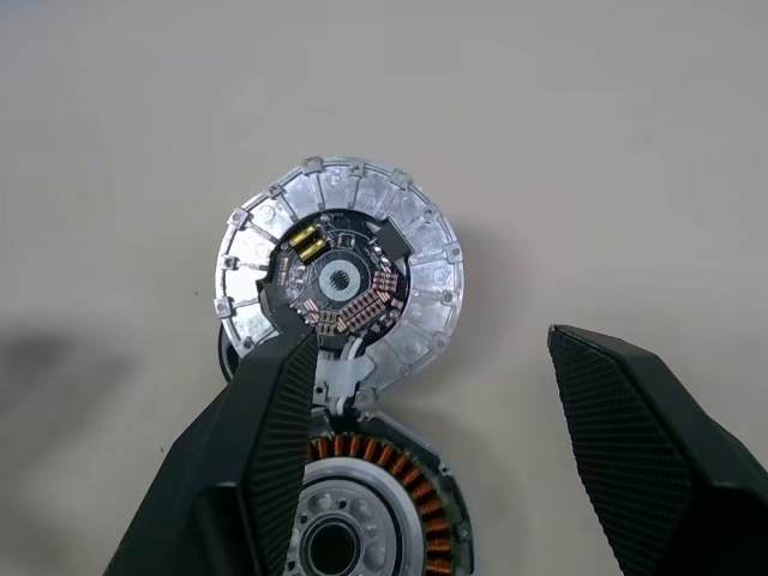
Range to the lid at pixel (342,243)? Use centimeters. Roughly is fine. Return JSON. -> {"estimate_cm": 17}
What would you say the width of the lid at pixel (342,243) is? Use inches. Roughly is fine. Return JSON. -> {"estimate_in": 3}
